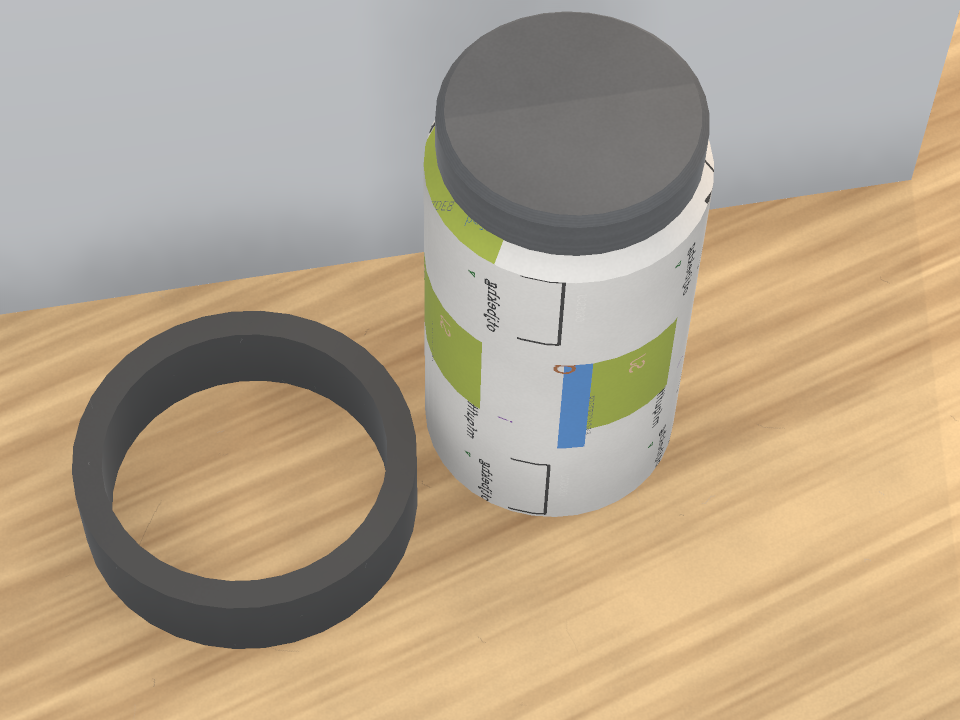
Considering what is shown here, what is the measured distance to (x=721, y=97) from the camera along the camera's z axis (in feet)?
2.143

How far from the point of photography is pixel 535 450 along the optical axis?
0.605 meters

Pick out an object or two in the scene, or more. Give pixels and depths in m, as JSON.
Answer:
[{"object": "jar", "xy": [561, 258], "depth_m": 0.539}]

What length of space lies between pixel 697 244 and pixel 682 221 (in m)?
0.015

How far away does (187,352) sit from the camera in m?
0.643

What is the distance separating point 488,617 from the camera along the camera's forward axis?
62.4 centimetres

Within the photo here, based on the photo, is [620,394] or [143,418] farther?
[143,418]

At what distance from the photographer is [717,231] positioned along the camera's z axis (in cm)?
69.4

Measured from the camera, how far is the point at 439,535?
637 millimetres

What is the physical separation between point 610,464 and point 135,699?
0.455ft

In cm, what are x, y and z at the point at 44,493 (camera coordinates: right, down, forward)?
(-12.0, 3.7, 64.2)

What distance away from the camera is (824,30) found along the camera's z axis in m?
0.637

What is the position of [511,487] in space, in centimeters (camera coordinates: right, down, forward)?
(0.8, 3.4, 62.4)

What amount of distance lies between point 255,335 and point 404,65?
0.087 m

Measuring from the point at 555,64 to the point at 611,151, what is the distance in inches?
1.12

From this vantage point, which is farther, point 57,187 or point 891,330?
point 891,330

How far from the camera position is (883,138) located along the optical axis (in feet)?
2.246

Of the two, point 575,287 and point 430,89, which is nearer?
point 575,287
